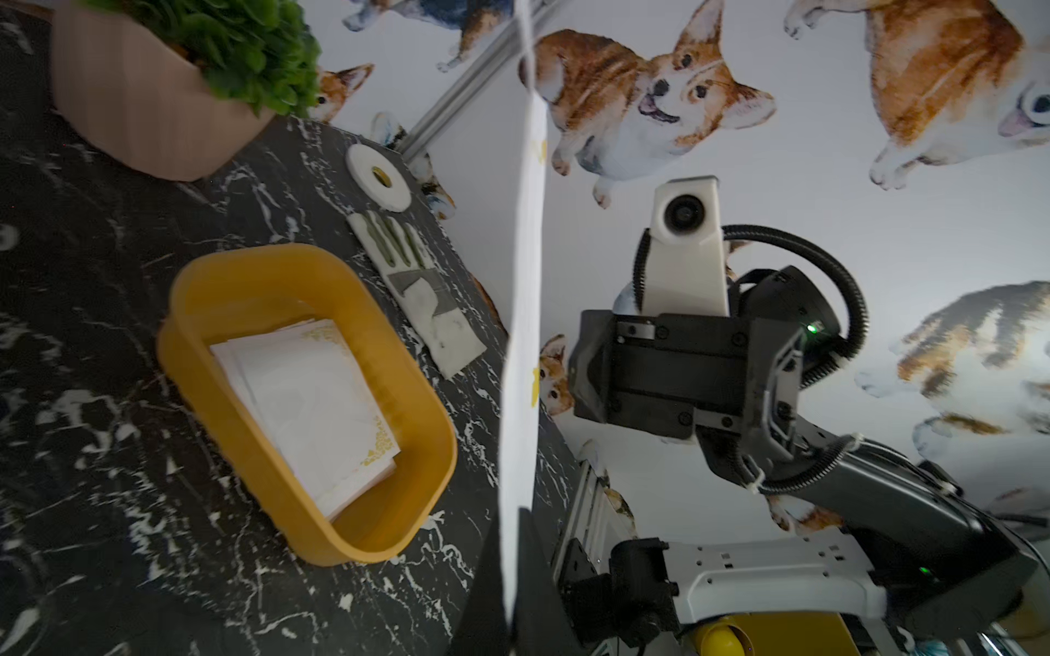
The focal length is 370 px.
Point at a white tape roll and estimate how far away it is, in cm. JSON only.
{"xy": [373, 171], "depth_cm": 61.1}
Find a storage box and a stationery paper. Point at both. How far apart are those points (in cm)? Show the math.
Storage box: at (242, 292), depth ≈ 30.4 cm
Stationery paper: at (293, 372), depth ≈ 30.6 cm
Offset in the image plane ≈ 7.5 cm
Depth offset = 30.6 - 30.4 = 0.2 cm
Distance = √(offset in the image plane² + depth offset²) = √(7.5² + 0.2²) = 7.5 cm
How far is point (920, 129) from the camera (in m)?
0.513
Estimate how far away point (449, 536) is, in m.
0.387
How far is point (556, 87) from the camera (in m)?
0.671
